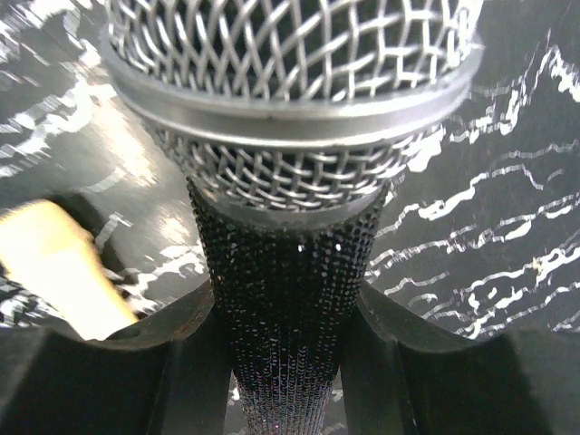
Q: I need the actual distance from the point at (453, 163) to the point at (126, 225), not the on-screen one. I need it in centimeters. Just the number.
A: 25.9
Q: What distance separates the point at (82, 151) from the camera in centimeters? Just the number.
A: 23.6
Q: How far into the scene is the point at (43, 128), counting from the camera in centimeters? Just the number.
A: 22.7
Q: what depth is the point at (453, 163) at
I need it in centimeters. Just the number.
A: 28.8
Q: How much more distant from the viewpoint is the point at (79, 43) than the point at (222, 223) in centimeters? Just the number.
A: 14.9
